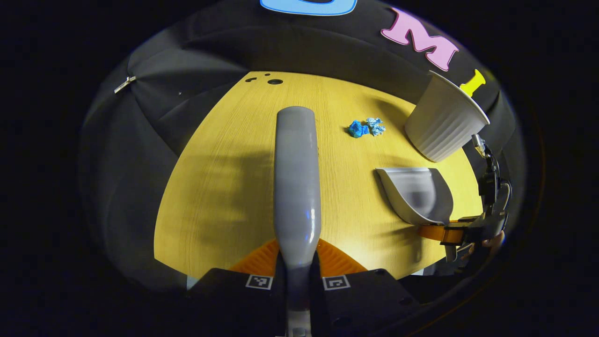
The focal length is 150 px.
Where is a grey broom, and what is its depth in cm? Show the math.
Position in the image: (296, 178)
Opposite edges: (273, 221), (321, 221)
Size in the image = 321 − 273 = 48 px
Actual size ≈ 3.5 cm
Distance = focal length × actual size ÷ size in the image = 150 × 3.5 ÷ 48 = 10.9 cm
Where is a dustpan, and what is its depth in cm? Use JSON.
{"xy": [416, 194], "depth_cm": 24.7}
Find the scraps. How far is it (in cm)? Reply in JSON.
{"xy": [363, 129], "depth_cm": 30.2}
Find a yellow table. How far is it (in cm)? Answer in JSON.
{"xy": [224, 187], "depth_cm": 22.2}
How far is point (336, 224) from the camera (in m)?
0.210
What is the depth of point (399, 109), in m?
0.453
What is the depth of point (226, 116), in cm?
31.4
